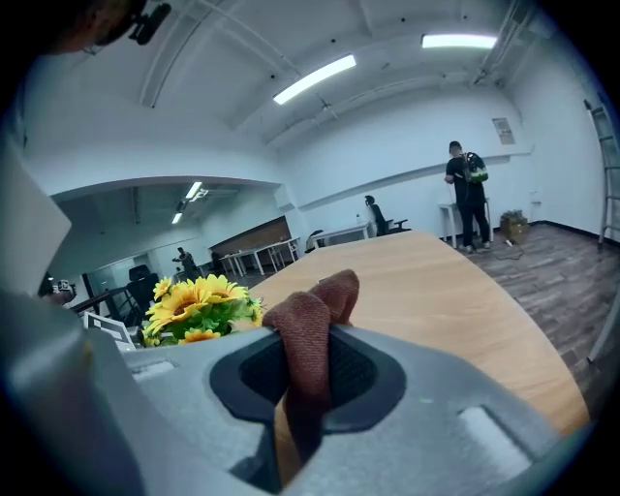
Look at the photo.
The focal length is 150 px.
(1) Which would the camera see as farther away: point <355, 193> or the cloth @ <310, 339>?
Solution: point <355, 193>
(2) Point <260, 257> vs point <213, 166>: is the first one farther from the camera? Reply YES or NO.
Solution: YES
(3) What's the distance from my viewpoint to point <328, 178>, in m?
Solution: 3.00
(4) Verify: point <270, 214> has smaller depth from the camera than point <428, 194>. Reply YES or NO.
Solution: NO
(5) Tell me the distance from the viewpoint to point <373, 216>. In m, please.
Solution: 2.43
